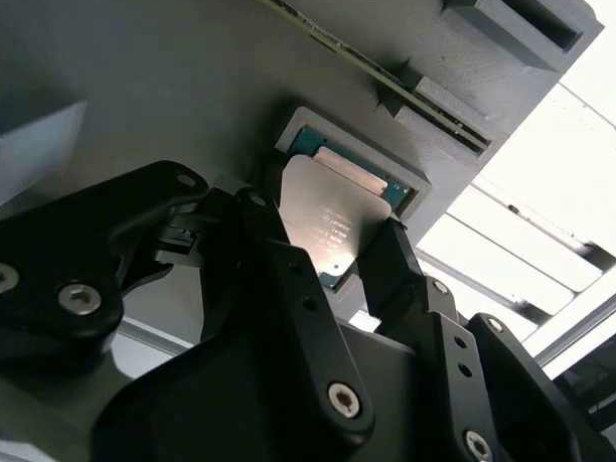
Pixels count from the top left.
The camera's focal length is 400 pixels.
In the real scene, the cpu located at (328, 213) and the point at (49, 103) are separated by 0.104 m, point to point.
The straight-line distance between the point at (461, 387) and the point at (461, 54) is 0.109 m.
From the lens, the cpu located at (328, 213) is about 0.143 m away.
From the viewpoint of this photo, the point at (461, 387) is 0.078 m away.
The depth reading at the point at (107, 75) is 0.139 m.
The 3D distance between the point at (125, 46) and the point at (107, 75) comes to 0.013 m.
